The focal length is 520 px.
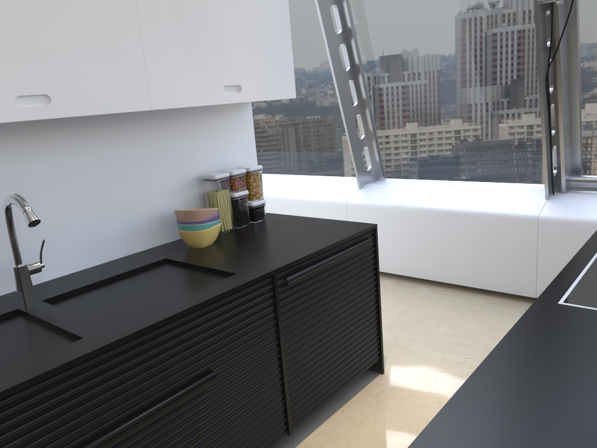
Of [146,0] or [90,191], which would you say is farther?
[90,191]

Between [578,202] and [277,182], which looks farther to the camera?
[277,182]

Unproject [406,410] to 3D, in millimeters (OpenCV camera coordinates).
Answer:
(524, 910, 2519)

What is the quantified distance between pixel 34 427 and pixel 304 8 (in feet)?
12.5

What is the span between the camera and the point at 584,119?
136 inches

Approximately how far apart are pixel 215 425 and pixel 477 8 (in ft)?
10.2

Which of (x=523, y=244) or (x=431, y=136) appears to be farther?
(x=431, y=136)

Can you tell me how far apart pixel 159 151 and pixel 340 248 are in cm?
102

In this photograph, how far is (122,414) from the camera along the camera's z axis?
1610 mm

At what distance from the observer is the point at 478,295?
3815mm

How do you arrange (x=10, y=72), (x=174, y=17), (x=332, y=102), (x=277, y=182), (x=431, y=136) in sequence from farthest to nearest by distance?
(x=277, y=182) > (x=332, y=102) > (x=431, y=136) > (x=174, y=17) > (x=10, y=72)

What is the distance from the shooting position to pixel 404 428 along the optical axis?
239 centimetres

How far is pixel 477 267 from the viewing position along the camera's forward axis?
3771mm

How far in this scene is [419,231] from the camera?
4.01m

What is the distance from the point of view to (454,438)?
100 cm

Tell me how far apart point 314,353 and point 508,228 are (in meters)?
1.91

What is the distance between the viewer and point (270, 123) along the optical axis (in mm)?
5211

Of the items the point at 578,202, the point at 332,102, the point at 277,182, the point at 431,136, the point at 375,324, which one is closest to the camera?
the point at 375,324

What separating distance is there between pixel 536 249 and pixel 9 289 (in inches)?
122

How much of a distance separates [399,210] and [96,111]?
2659mm

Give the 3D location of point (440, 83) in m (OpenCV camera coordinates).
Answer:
(1.08, -1.06, 3.92)

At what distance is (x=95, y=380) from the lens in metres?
1.53

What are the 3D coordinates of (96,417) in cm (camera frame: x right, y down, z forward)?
(-60, 58, 155)
